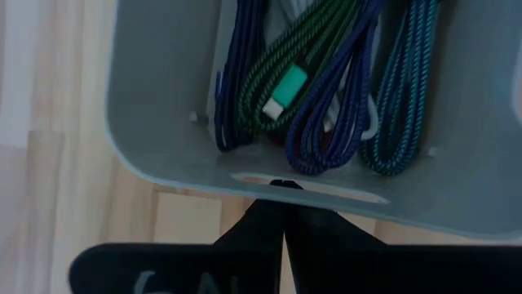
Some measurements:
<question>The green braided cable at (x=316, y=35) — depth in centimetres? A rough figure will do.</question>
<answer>roughly 13 centimeters</answer>
